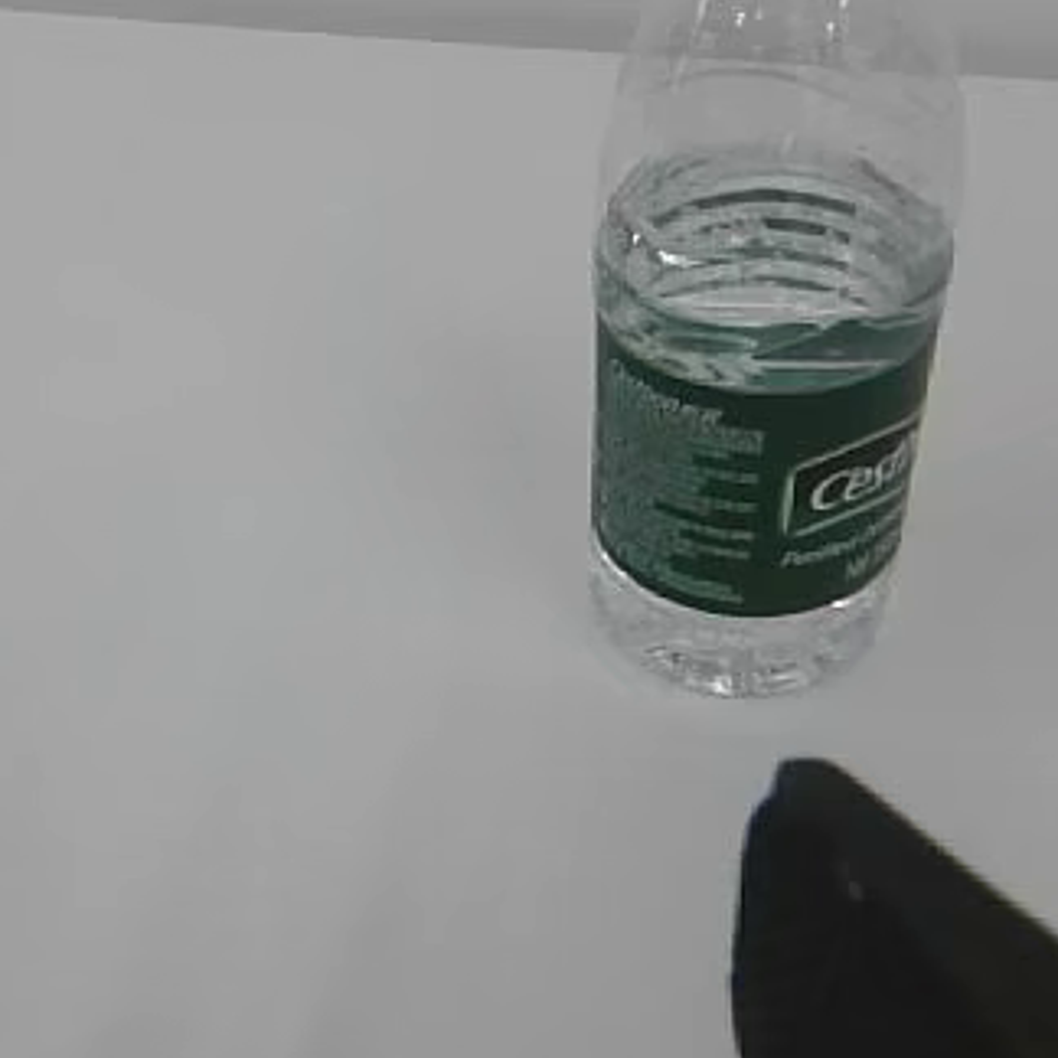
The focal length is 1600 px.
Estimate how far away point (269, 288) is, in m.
0.436
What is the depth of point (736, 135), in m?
0.247
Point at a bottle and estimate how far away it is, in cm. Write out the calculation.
Pixel: (788, 125)
Endpoints: (606, 204), (950, 240)
Size in pixels = sqrt((950 - 606)^2 + (240 - 204)^2) = 346 px
Actual size ≈ 5.5 cm
Distance = focal length * actual size / size in pixels = 1600 * 5.5 / 346 = 25.4 cm
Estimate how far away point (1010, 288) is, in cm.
41.0
